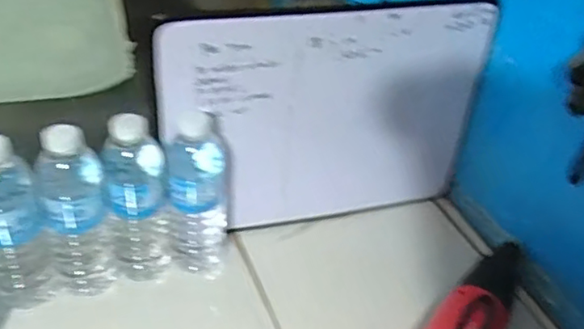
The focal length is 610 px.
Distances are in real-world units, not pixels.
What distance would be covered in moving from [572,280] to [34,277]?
58.8 centimetres

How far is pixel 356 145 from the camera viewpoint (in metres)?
0.760

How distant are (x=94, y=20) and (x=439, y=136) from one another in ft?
1.473

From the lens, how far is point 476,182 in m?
0.786

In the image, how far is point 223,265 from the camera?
73.5cm

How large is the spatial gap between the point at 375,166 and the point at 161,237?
287mm

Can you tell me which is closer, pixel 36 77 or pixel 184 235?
pixel 36 77

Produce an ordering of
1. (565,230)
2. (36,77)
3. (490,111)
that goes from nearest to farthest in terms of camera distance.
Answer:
(36,77) → (565,230) → (490,111)

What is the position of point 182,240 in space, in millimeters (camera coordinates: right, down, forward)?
(-125, 86, 695)

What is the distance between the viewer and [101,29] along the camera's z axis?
574mm

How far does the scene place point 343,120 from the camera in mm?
726

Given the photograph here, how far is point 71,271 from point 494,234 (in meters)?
0.513

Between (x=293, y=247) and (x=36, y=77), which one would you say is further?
(x=293, y=247)

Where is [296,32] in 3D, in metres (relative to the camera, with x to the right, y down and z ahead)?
(0.005, -0.137, 0.631)

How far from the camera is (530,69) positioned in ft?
2.150

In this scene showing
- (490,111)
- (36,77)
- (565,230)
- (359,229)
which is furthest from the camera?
(359,229)

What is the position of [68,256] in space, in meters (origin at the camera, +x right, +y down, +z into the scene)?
(-0.240, 0.099, 0.657)

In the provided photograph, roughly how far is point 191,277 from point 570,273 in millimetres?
433

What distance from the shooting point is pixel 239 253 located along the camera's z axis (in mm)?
751

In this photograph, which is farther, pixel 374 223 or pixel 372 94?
pixel 374 223

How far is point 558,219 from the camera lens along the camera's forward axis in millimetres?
663

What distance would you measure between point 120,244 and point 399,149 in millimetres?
363

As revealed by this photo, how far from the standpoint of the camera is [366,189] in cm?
81.3
